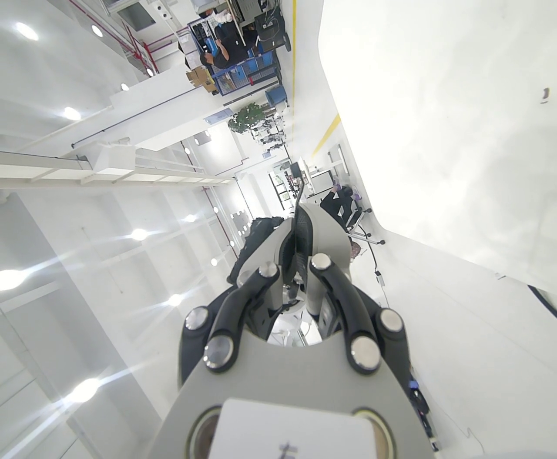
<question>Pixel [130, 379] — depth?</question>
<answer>Estimated at 3573 mm.</answer>
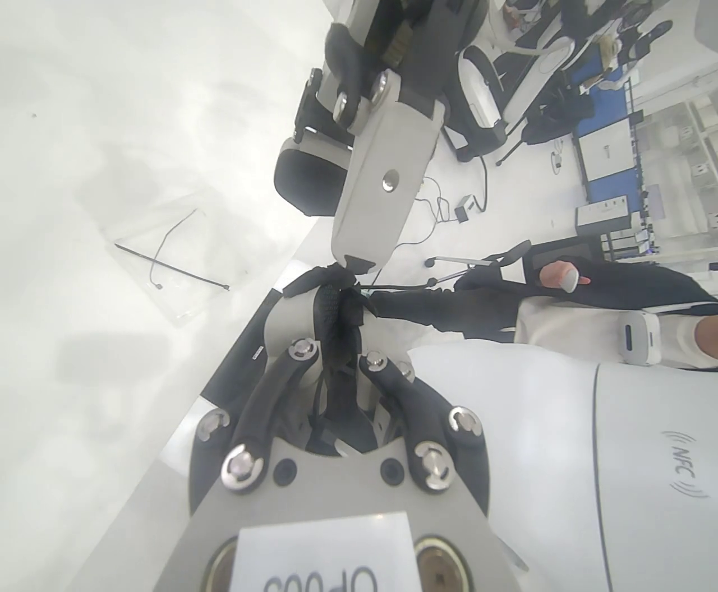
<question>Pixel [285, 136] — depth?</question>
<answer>Estimated at 339 mm.</answer>
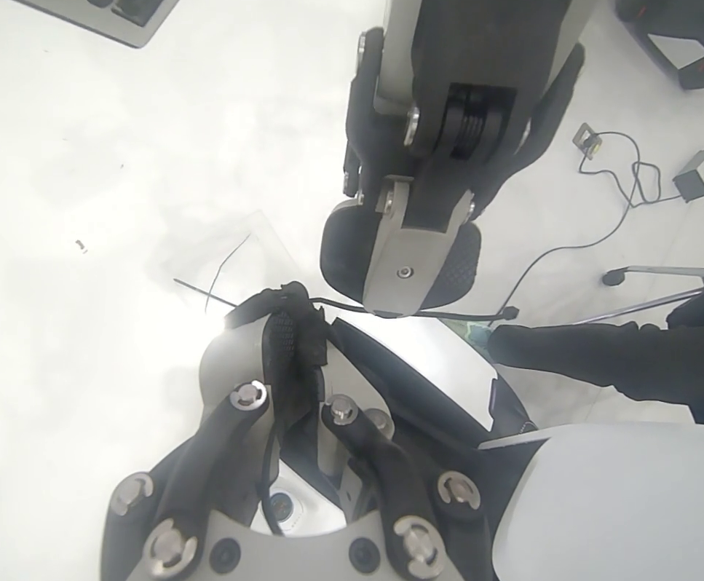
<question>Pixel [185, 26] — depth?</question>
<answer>Estimated at 312 mm.</answer>
